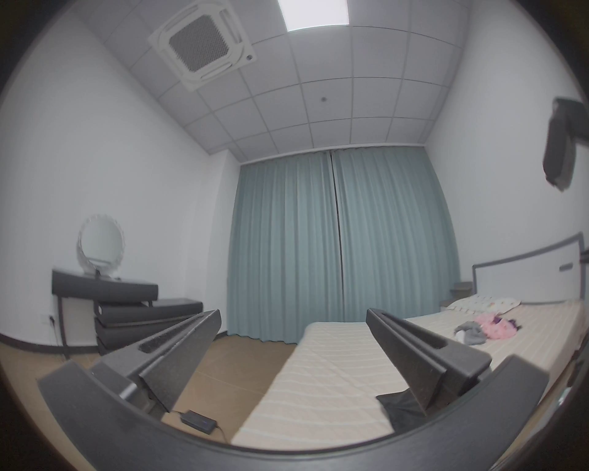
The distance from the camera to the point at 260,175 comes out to 2.61 metres.
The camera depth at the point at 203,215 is 2.14 metres.
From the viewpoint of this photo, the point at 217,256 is 2.13 metres away.
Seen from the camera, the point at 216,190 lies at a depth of 2.20 metres.
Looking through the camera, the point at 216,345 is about 1.60 metres away.
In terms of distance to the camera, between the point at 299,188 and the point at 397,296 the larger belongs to the point at 299,188.
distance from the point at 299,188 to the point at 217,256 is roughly 1.56 metres
